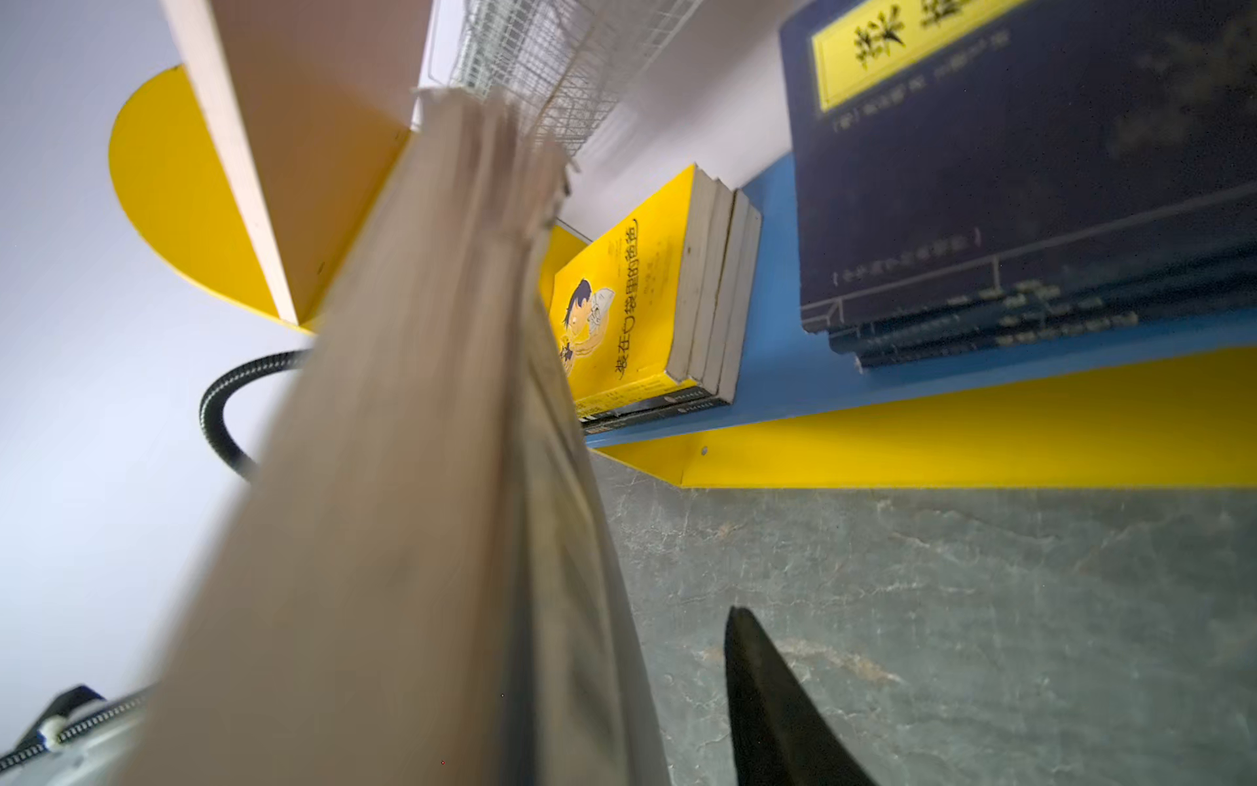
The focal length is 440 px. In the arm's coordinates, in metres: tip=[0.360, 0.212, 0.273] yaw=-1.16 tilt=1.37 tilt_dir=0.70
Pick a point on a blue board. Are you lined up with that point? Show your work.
Blue board: pixel (796, 380)
Where the gripper would land if lowered vertically: (1080, 729)
Error right in the image ≈ -0.007 m
Error up in the image ≈ 0.137 m
Image right, in the arm's axes = (cos(yaw), sin(yaw)) = (cos(-1.16), sin(-1.16)) = (0.399, -0.917)
Image up, in the arm's axes = (-sin(yaw), cos(yaw)) = (0.917, 0.399)
Move = error right * image right + error up * image up = -0.007 * (0.399, -0.917) + 0.137 * (0.917, 0.399) = (0.123, 0.061) m
Goal = tip + move = (0.360, 0.212) + (0.123, 0.061) = (0.483, 0.273) m
Length of the move = sqrt(0.123^2 + 0.061^2) = 0.137 m
Lined up (within 0.02 m)? 0.137 >= 0.02, so no
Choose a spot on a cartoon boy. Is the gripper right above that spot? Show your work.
Cartoon boy: pixel (591, 304)
Where the gripper would land if lowered vertically: (1080, 729)
Error right in the image ≈ -0.126 m
Error up in the image ≈ 0.274 m
Image right, in the arm's axes = (cos(yaw), sin(yaw)) = (cos(-1.16), sin(-1.16)) = (0.399, -0.917)
Image up, in the arm's axes = (-sin(yaw), cos(yaw)) = (0.917, 0.399)
Move = error right * image right + error up * image up = -0.126 * (0.399, -0.917) + 0.274 * (0.917, 0.399) = (0.201, 0.225) m
Goal = tip + move = (0.360, 0.212) + (0.201, 0.225) = (0.561, 0.437) m
Length of the move = sqrt(0.201^2 + 0.225^2) = 0.302 m
Lined up (within 0.02 m)? 0.302 >= 0.02, so no
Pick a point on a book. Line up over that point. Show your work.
Book: pixel (1023, 140)
Where the gripper would land if lowered vertically: (1080, 729)
Error right in the image ≈ 0.112 m (measured in the arm's xy plane; from this camera angle, the point appears left of the landing spot)
Error up in the image ≈ 0.110 m
Image right, in the arm's axes = (cos(yaw), sin(yaw)) = (cos(-1.16), sin(-1.16)) = (0.399, -0.917)
Image up, in the arm's axes = (-sin(yaw), cos(yaw)) = (0.917, 0.399)
Move = error right * image right + error up * image up = 0.112 * (0.399, -0.917) + 0.110 * (0.917, 0.399) = (0.146, -0.059) m
Goal = tip + move = (0.360, 0.212) + (0.146, -0.059) = (0.506, 0.153) m
Length of the move = sqrt(0.146^2 + (-0.059)^2) = 0.157 m
Lined up before moving (within 0.02 m)? 0.157 >= 0.02, so no
